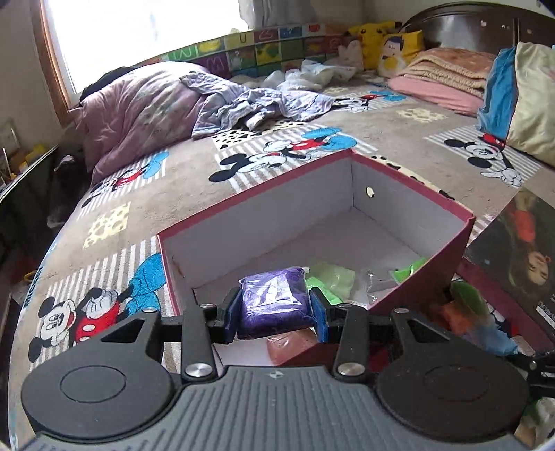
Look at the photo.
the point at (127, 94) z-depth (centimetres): 85.9
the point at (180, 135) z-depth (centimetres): 92.0
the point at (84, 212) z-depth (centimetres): 65.8
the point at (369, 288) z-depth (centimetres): 28.3
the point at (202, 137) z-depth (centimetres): 88.3
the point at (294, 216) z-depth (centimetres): 35.3
